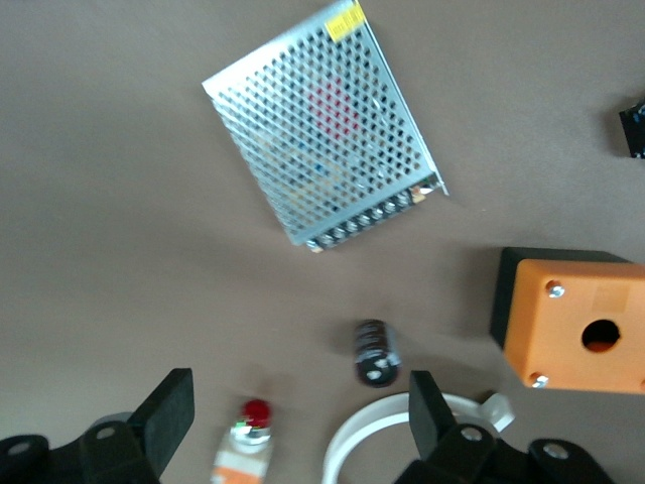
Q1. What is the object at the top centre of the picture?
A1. A metal-cased power supply.

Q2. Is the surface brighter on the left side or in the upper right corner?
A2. The left side is brighter, especially toward the lower left, while the upper right is darker.

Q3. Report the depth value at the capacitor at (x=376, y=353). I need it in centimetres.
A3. 25.3 centimetres

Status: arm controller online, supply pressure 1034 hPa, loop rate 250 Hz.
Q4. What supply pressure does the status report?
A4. 1034 hPa

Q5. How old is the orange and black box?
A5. Can't tell from the photo.

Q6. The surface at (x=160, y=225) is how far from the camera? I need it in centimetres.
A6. 28.8 centimetres

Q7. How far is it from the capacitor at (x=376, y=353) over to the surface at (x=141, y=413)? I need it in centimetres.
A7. 16.3 centimetres

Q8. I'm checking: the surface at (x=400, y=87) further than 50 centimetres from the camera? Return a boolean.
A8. false

